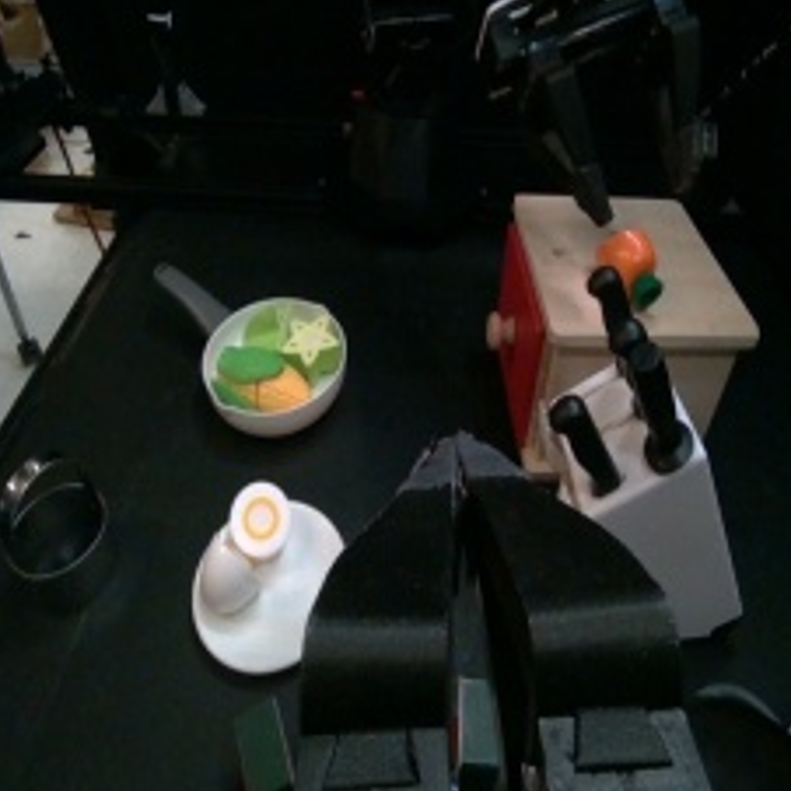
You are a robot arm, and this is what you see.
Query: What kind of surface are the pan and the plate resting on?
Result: They are resting on a flat black tabletop.
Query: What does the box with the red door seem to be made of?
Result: It seems to be made of light-coloured wood.
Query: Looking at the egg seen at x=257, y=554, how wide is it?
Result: 0.038 m
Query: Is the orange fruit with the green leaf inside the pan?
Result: No, it isn't.
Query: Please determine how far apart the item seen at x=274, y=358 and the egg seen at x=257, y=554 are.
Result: 0.180 m
